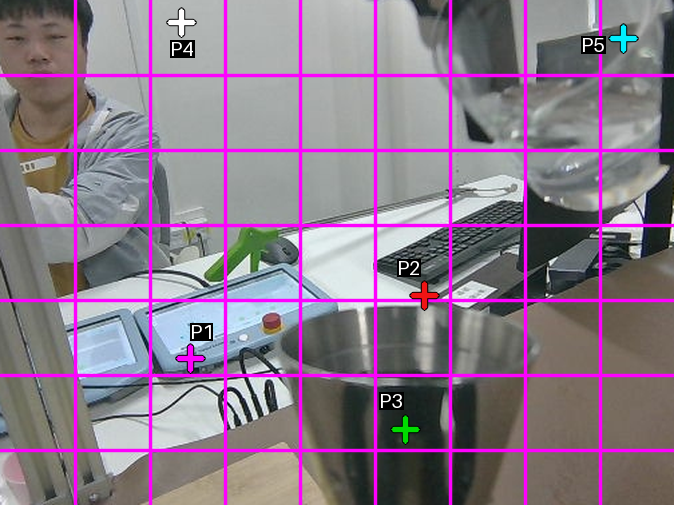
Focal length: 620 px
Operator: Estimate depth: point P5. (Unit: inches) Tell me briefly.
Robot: It's roughly 8.8 inches from the lens.
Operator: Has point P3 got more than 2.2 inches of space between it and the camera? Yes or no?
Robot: yes
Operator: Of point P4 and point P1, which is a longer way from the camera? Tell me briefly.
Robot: Point P4 is the farther one.
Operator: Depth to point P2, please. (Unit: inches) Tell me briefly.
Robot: About 44.1 inches.
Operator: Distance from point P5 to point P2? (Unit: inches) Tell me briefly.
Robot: 35.9 inches or so.
